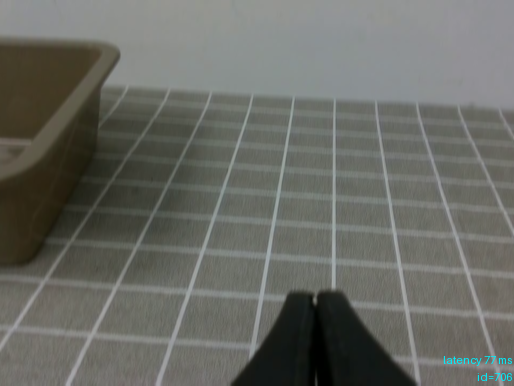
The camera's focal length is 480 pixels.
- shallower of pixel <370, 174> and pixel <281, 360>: Pixel <281, 360>
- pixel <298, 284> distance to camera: 347 millimeters
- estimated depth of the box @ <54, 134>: 333 millimeters
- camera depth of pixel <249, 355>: 298 millimeters
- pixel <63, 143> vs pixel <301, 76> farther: Pixel <301, 76>
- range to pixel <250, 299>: 335 millimeters
